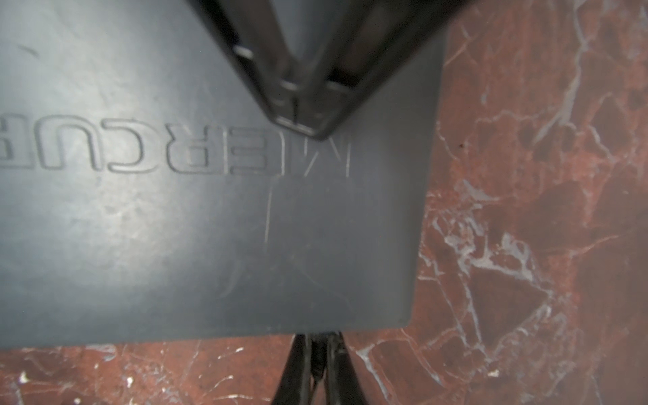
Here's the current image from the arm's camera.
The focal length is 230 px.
camera range to the surface at (557,386):
0.128 m
the surface at (571,384) distance from lens:
0.129 m
camera depth of the surface at (498,242):
0.104 m
